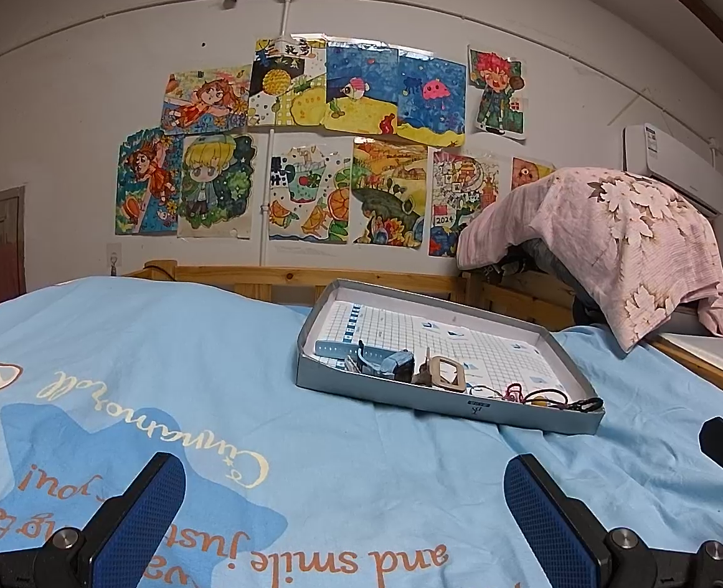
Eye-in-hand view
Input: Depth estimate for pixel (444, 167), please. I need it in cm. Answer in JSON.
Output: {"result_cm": 127.7}
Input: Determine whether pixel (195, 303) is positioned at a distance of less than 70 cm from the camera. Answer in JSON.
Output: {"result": true}
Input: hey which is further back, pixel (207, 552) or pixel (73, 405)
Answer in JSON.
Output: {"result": "pixel (73, 405)"}
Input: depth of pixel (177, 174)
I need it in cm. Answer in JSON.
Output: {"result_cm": 114.4}
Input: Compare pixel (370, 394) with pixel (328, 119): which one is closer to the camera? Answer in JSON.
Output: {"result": "pixel (370, 394)"}
